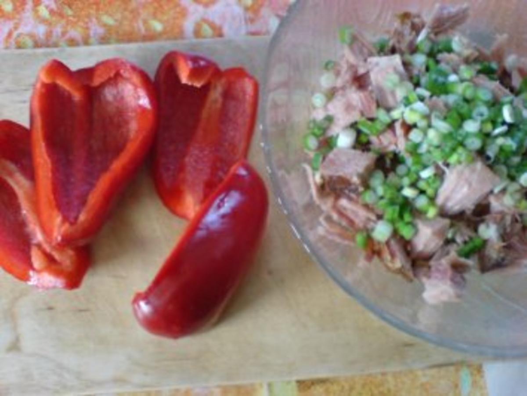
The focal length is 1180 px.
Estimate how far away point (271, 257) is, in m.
0.594
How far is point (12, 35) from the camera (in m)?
0.632
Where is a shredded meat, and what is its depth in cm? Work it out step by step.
Location: (465, 187)
Endpoints: (438, 206), (490, 170)
Apparent size = √((490 - 438)² + (206 - 170)²) = 63 px
Actual size ≈ 2.8 cm
Distance = focal length · actual size / apparent size = 1180 · 2.8 / 63 = 52.4 cm
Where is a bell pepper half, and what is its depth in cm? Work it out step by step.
Location: (88, 142)
Endpoints: (61, 243), (110, 60)
Apparent size = √((110 - 61)² + (243 - 60)²) = 189 px
Actual size ≈ 9.3 cm
Distance = focal length · actual size / apparent size = 1180 · 9.3 / 189 = 58.1 cm
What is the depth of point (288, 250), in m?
0.594
